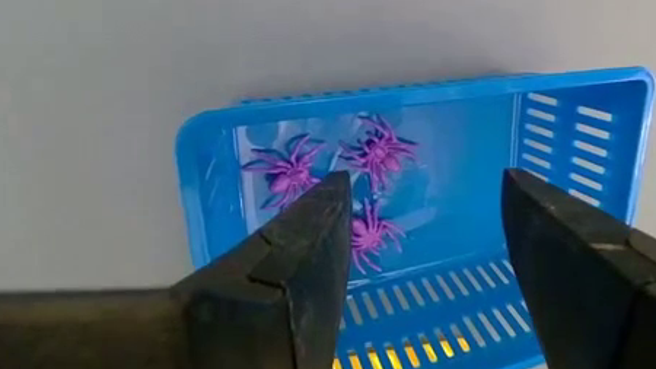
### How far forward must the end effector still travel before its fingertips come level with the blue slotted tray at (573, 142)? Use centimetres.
7.8 centimetres

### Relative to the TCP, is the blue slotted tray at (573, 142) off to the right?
yes

